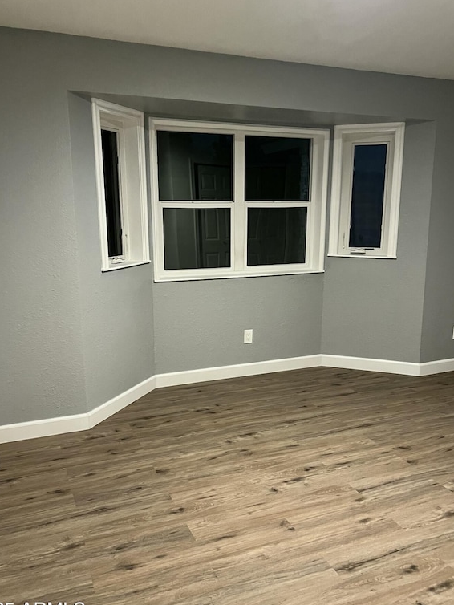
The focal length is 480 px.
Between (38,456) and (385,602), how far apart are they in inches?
82.0

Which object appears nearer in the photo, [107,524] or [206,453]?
[107,524]

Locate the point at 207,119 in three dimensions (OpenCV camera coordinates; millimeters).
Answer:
(-155, -1443, 3802)

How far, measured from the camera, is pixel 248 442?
3148mm

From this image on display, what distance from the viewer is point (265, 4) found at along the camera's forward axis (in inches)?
97.0

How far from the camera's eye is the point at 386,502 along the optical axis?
2502 mm

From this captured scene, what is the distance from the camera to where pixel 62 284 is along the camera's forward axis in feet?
10.1

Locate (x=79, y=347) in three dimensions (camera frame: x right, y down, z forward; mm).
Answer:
(-980, 295, 3198)

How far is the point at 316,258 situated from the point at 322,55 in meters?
1.72

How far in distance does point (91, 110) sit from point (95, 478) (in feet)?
7.43

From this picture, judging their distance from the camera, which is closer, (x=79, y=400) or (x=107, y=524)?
(x=107, y=524)

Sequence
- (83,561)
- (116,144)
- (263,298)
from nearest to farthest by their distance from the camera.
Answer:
(83,561)
(116,144)
(263,298)

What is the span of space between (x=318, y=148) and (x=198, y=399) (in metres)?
2.40

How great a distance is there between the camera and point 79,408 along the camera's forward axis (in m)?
3.29

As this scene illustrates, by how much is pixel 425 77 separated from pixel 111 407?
351 centimetres

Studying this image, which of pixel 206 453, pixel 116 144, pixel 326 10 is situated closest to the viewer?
pixel 326 10

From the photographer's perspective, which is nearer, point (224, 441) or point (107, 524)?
point (107, 524)

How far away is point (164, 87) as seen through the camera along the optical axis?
3.13 meters

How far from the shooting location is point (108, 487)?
2644mm

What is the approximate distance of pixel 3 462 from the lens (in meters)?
2.90

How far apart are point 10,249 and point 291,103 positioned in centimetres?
218

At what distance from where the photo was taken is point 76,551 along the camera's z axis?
2149 mm

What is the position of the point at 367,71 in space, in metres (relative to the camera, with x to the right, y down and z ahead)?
(1.06, -1.75, 3.63)
